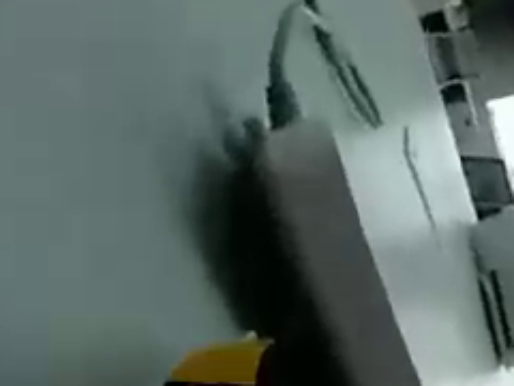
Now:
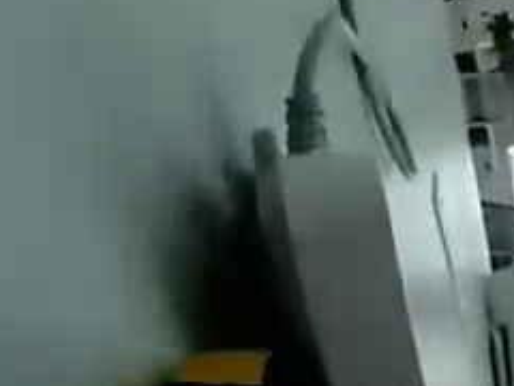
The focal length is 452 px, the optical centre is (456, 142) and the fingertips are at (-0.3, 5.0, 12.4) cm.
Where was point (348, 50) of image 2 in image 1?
[309, 26]
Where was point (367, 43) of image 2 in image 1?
[327, 15]
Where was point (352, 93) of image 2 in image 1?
[316, 63]
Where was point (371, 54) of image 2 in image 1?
[332, 23]
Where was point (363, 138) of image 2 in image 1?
[329, 101]
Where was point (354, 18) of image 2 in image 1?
out of view
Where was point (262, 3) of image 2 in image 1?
out of view
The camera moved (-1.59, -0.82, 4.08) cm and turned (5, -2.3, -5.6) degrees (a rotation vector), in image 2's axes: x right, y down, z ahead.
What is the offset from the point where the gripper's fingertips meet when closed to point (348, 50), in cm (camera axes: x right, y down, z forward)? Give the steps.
In image 1: (309, 26)
Lens distortion: too large to triangulate
Estimated depth ≈ 25.8 cm
Right of the camera ≈ -6.4 cm
Down from the camera ≈ -5.5 cm
Offset = (right, down, depth) - fingertips = (-6.4, -5.5, 25.8) - (-0.3, 5.0, 12.4) = (-6.1, -10.5, 13.4) cm
Between the fingers? no
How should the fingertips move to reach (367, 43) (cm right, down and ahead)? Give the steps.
In image 1: (327, 15)
Lens distortion: too large to triangulate
Estimated depth ≈ 30.3 cm
Right of the camera ≈ -6.2 cm
Down from the camera ≈ -6.8 cm
Offset = (right, down, depth) - fingertips = (-6.2, -6.8, 30.3) - (-0.3, 5.0, 12.4) = (-5.9, -11.8, 17.9) cm
Between the fingers? no
